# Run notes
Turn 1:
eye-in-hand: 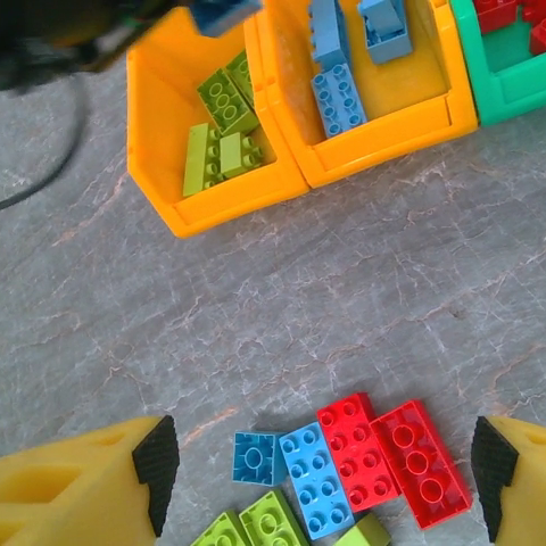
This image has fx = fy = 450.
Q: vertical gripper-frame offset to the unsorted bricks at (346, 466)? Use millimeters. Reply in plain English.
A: 157 millimetres down in the wrist view.
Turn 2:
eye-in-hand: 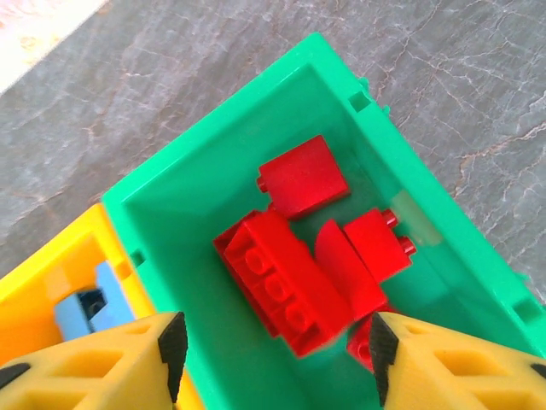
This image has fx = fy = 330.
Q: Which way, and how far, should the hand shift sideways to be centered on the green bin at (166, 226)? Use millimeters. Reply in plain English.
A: Roughly 56 millimetres to the left.
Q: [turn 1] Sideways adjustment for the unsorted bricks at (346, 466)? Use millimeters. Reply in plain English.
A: 15 millimetres to the right to line up with the unsorted bricks at (346, 466).
